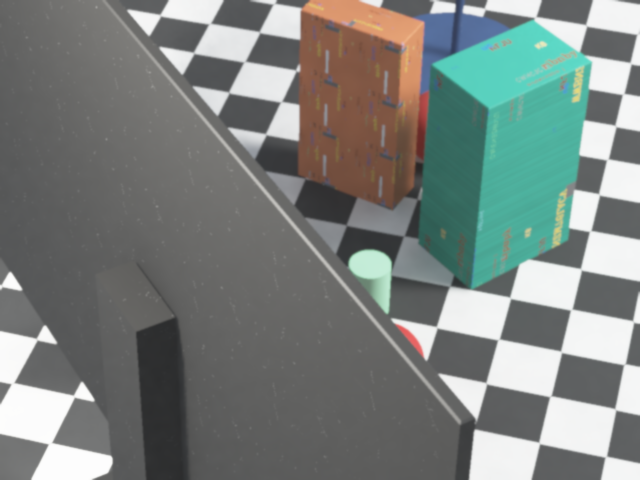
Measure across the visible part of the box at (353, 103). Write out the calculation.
True span: about 10.0 cm
Edge pixels: (299, 100), (417, 108)
Span in pixels = sqrt((417 - 299)^2 + (108 - 100)^2) = 118 px
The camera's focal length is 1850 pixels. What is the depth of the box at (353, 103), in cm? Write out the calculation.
Depth = focal length * true span / span in pixels = 1850 * 10.0 / 118 = 156.8 cm
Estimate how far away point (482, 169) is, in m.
1.408
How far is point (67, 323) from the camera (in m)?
1.287
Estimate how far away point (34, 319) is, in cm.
145.8
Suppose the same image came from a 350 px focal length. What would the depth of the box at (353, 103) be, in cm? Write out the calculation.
Depth = focal length * true span / span in pixels = 350 * 10.0 / 118 = 29.7 cm
